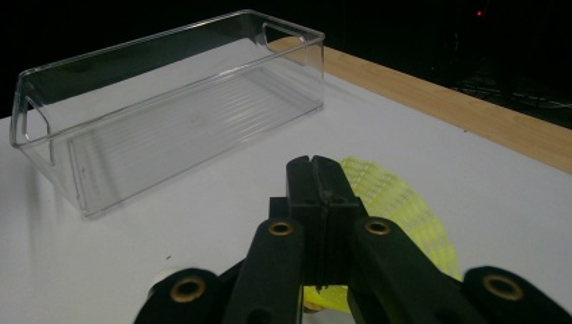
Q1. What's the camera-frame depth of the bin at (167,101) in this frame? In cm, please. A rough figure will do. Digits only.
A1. 22

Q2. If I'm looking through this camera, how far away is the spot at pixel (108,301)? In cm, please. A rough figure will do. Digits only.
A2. 18

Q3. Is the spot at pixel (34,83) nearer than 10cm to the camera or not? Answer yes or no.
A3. No.

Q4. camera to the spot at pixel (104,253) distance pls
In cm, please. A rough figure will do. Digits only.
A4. 21

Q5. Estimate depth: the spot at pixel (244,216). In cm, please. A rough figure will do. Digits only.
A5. 22

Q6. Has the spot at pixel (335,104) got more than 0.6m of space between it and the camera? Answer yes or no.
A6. No.

